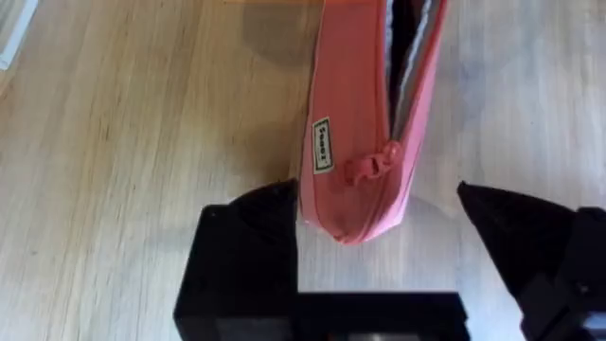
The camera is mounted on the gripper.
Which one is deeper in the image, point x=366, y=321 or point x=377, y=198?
point x=377, y=198
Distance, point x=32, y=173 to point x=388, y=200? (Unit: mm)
266
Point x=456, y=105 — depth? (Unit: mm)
296
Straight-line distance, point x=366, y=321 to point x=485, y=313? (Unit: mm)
229
